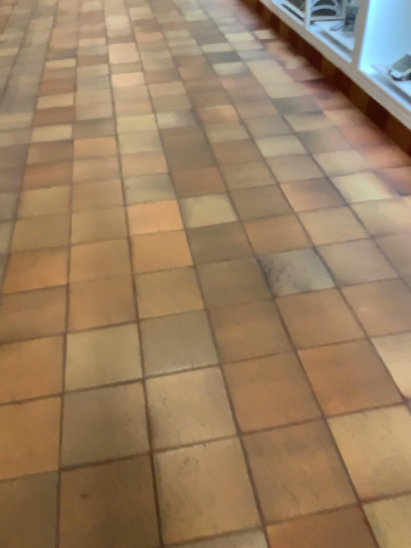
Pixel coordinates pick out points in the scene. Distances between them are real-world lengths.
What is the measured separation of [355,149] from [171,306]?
147 centimetres

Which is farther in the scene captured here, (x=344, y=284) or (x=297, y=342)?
(x=344, y=284)

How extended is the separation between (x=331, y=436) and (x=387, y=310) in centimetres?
56

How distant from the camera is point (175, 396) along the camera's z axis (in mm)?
1425

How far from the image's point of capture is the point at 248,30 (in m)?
4.24

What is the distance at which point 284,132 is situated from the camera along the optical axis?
2695 millimetres

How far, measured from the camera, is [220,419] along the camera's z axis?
1359 mm

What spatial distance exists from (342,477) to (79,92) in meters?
3.03

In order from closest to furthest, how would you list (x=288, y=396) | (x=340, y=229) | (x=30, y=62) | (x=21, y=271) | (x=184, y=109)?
1. (x=288, y=396)
2. (x=21, y=271)
3. (x=340, y=229)
4. (x=184, y=109)
5. (x=30, y=62)

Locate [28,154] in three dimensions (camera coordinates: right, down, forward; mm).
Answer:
(-1012, -653, 2637)

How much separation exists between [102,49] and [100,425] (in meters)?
3.59

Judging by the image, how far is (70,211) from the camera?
2.18 metres

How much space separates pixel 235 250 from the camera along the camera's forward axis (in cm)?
192

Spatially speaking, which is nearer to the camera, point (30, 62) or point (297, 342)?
point (297, 342)

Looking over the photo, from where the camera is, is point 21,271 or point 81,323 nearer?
point 81,323

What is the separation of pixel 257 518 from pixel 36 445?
0.65m

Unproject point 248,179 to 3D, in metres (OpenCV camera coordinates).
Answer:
(0.22, -0.45, 2.33)

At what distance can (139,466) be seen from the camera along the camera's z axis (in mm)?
1261

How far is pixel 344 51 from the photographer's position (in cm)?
302

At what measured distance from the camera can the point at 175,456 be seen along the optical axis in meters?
1.28

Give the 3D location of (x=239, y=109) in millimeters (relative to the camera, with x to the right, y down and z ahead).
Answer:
(226, -1019, 2953)

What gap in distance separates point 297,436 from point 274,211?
1.10 m

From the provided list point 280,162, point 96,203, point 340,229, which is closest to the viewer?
point 340,229
